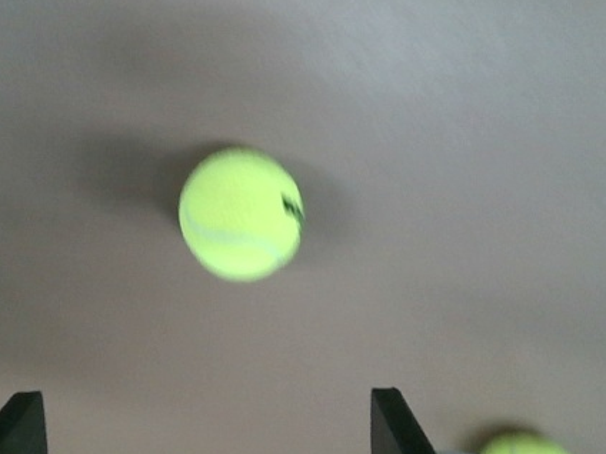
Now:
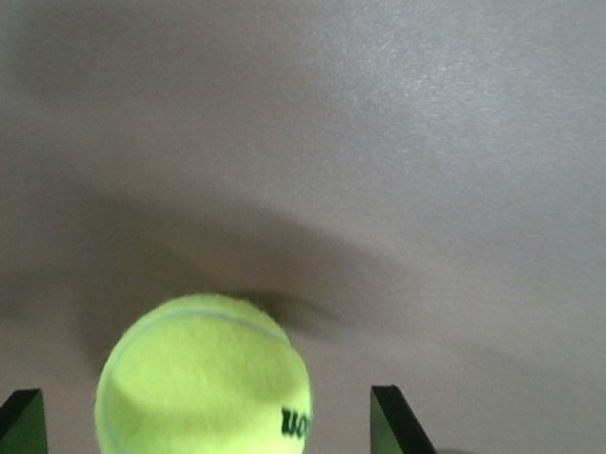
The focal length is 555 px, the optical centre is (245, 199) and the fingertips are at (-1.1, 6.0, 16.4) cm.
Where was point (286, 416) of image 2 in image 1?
[287, 198]
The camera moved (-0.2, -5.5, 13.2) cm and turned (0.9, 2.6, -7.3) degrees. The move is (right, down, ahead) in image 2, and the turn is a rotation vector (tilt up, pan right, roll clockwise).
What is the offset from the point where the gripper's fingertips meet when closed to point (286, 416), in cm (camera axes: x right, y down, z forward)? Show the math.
Match in image 1: (287, 198)
Lens distortion: small
Without the rotation = (287, 198) rotated by (-0.9, -2.6, 7.3) degrees = (261, 210)
Disparity in y = 210 - 416 = -206 px
Pixels from centre = 210 - 199 = 11 px
Depth = (focal length · move down - pixels from centre · move ahead) / disparity = (555 · (-5.5) - 11 · 13.2) / (-206) = (-3052.5 - 145.2) / (-206) = -3197.7 / (-206) = 15.5 cm
Right of the camera = (x - centre x) · depth / focal length = (286 - 245) · 15.5 / 555 = 1.1 cm
Down from the camera = (y - centre y) · depth / focal length = (416 - 199) · 15.5 / 555 = 6.1 cm
Offset = (right, down, depth) - fingertips = (1.1, 6.1, 15.5) - (-1.1, 6.0, 16.4) = (2.2, 0.1, -0.9) cm
Between the fingers? maybe
